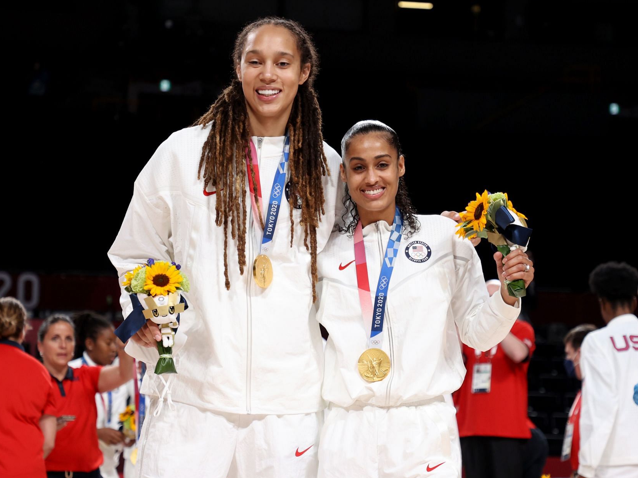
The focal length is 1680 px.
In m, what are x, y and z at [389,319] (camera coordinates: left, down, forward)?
(-0.24, 0.27, 5.64)

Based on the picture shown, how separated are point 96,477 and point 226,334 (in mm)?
5595

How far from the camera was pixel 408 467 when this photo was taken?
534 centimetres

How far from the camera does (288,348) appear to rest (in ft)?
17.8

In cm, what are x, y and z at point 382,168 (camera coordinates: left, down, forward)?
(-22, -25, 587)

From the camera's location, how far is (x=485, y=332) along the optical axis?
18.5 feet

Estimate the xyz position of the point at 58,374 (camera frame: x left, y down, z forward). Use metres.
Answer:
(1.71, 0.88, 11.00)

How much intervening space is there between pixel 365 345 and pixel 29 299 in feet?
51.3

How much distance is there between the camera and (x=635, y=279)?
1103 centimetres

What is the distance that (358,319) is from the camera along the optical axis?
5629mm

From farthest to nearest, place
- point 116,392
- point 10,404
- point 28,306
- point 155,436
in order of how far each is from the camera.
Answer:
point 28,306 → point 116,392 → point 10,404 → point 155,436

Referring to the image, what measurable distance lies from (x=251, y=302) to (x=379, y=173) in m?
0.73

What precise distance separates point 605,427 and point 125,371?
296 centimetres

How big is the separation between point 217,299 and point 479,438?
19.4 feet

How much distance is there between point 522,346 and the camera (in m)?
10.8

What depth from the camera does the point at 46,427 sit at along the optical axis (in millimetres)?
9856

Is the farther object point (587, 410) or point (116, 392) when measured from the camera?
point (116, 392)

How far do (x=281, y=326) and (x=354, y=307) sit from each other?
314 mm

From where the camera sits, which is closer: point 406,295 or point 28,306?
point 406,295

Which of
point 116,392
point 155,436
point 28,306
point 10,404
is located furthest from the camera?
point 28,306

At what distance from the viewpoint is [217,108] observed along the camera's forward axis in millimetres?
6008

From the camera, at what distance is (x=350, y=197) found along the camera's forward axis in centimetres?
604
